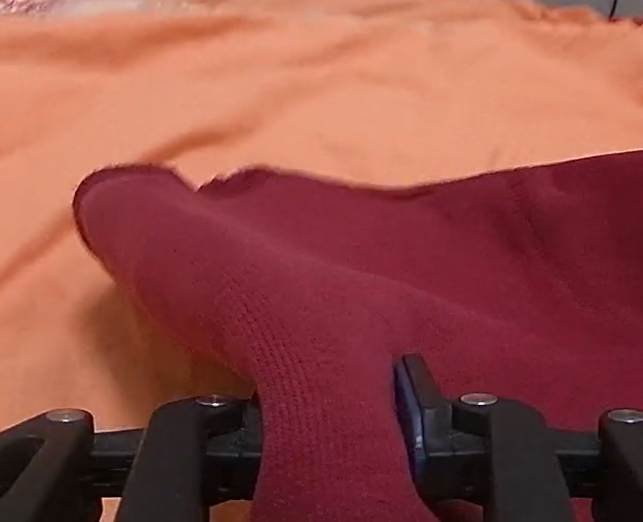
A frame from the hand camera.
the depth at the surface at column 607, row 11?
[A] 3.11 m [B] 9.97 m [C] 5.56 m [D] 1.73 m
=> [D]
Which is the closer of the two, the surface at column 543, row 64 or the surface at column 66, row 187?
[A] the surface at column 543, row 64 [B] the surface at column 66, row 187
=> [B]
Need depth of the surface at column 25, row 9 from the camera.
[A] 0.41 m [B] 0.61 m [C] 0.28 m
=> [B]
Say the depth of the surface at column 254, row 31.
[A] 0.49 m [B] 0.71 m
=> [A]
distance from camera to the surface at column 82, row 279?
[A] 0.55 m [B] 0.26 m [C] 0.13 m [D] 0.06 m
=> [B]
